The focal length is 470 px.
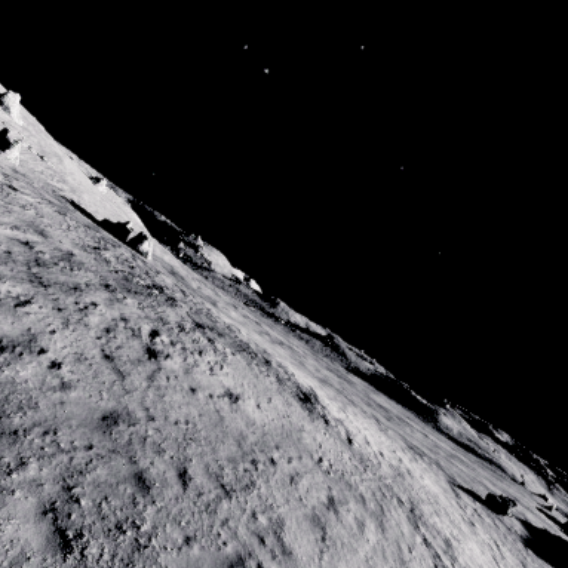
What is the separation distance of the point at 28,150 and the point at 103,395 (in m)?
56.3

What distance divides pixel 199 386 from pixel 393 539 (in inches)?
309

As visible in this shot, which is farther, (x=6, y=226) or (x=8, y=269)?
(x=6, y=226)

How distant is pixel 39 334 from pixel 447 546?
16.3 m

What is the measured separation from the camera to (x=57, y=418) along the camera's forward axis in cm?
897

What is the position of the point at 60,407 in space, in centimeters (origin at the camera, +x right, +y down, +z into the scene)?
(-430, 244, 936)

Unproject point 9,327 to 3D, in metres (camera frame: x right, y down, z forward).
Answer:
(-5.97, 1.03, 10.90)

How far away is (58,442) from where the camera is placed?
8.39 metres

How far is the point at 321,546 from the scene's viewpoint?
34.7ft

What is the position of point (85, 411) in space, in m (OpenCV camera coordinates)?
(-3.98, 2.64, 9.72)

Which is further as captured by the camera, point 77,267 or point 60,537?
point 77,267

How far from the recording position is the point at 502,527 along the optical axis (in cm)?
2927

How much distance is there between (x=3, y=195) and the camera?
909 inches

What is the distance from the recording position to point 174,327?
19610 millimetres

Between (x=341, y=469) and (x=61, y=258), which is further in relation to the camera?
(x=61, y=258)

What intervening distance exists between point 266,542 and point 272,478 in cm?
290

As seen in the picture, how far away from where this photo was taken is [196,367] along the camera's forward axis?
16492 millimetres

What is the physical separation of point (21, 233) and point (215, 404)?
32.6 ft

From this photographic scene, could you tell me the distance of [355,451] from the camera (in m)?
20.9

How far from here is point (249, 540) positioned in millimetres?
9014

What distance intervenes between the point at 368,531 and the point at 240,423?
16.4 ft

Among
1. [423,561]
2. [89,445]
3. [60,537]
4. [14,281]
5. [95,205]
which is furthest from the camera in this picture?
[95,205]

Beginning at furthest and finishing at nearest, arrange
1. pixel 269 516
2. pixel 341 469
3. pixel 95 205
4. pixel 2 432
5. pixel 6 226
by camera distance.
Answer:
pixel 95 205
pixel 6 226
pixel 341 469
pixel 269 516
pixel 2 432
